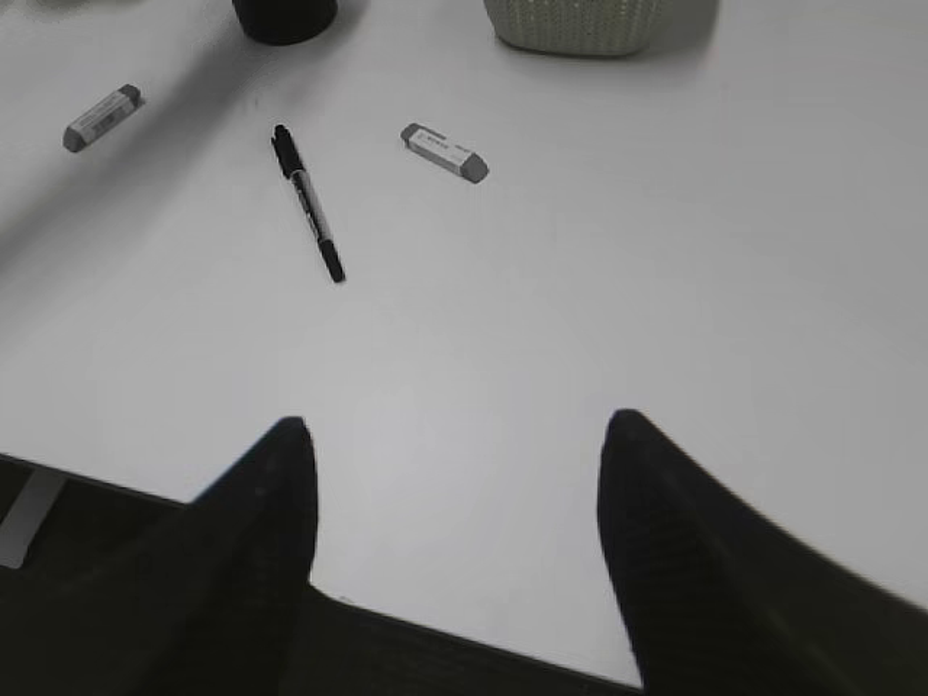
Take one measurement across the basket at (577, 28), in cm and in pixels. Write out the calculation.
Actual span ≈ 11.2 cm
Edge pixels: (495, 28), (656, 28)
Span in the image = 656 - 495 = 161 px
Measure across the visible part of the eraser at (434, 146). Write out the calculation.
Actual span ≈ 6.5 cm
Edge pixels: (403, 130), (486, 174)
Span in the image = √((486 - 403)² + (174 - 130)²) = 94 px
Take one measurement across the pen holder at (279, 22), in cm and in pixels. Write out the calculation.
Actual span ≈ 6.8 cm
Edge pixels: (239, 22), (331, 22)
Span in the image = 331 - 239 = 92 px
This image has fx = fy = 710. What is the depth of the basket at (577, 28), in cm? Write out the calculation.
Distance = focal length × actual span / span in the image = 710 × 11.2 / 161 = 49.4 cm
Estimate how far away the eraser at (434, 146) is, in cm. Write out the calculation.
Distance = focal length × actual span / span in the image = 710 × 6.5 / 94 = 49.1 cm
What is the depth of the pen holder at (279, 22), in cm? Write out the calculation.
Distance = focal length × actual span / span in the image = 710 × 6.8 / 92 = 52.5 cm
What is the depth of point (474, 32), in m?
0.539
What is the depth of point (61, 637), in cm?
6.4
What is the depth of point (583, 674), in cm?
30.7
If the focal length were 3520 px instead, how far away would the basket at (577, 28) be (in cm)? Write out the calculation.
Distance = focal length × actual span / span in the image = 3520 × 11.2 / 161 = 244.9 cm
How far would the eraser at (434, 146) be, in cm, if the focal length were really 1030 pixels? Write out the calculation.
Distance = focal length × actual span / span in the image = 1030 × 6.5 / 94 = 71.2 cm
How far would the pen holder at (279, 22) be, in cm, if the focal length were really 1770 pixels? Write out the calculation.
Distance = focal length × actual span / span in the image = 1770 × 6.8 / 92 = 130.8 cm
